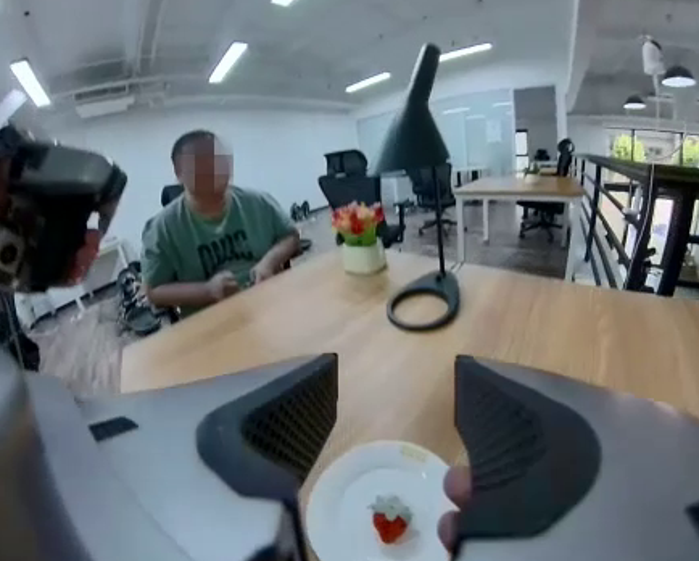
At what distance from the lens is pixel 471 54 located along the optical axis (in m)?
3.118

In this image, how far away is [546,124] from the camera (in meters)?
3.211

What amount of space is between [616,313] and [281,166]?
586.4cm

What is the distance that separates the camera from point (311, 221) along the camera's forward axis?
5351 millimetres

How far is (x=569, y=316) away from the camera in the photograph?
1.104 ft

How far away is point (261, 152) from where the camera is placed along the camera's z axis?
4.800 meters

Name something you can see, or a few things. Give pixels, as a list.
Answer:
- small red strawberry [388, 526]

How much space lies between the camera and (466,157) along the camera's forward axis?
4.349 metres

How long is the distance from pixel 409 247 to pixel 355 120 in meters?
5.177

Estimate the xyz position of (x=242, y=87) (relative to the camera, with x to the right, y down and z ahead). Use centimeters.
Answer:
(-233.6, -369.3, 389.0)

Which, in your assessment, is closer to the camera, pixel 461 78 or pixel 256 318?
pixel 256 318

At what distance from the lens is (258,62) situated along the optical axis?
3.872m

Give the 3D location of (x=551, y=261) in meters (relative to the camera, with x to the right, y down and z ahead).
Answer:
(1.862, -0.114, 1.776)

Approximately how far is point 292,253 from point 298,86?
5.528m

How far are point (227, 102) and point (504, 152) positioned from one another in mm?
5781

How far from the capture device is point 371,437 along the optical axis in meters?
0.277

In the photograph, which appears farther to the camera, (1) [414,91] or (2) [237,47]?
(2) [237,47]
